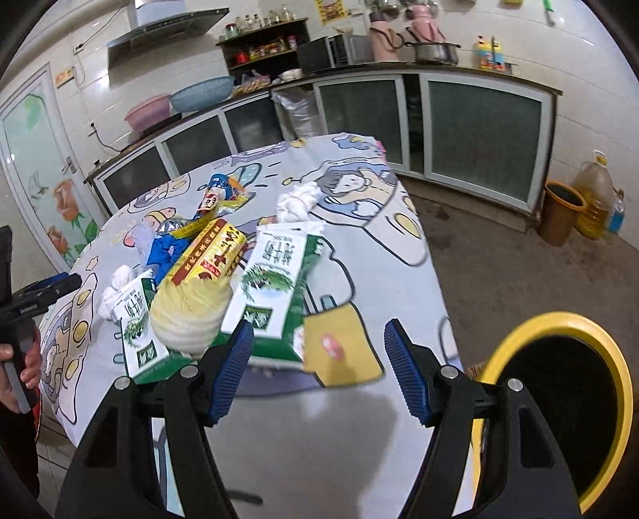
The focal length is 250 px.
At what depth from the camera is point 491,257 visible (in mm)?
874

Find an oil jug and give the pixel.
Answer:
[597, 196]

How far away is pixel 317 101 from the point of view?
4.383 feet

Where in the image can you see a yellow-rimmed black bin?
(559, 399)

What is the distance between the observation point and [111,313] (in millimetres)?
225

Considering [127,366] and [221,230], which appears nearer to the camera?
[127,366]

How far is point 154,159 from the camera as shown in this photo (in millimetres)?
1168

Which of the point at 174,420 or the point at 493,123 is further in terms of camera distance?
the point at 493,123

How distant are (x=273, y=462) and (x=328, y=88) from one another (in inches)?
63.83

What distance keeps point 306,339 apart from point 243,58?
2.436 metres

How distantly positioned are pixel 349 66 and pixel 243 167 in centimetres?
120.2

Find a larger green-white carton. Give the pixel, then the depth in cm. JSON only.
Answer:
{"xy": [272, 288], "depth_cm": 22.7}

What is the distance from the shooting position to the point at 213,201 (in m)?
0.383

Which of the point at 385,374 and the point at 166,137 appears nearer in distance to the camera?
the point at 385,374

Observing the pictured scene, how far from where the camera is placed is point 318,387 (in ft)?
0.535

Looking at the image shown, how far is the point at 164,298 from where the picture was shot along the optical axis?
0.574 ft

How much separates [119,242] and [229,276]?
406 mm

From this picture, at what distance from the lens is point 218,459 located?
122mm

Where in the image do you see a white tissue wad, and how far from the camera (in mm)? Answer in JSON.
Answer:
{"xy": [298, 202], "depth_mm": 306}

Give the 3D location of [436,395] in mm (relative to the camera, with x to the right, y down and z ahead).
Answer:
(38, 45, 65)

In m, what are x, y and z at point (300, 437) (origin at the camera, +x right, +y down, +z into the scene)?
(-0.013, 0.121, 0.135)

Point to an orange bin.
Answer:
(559, 212)
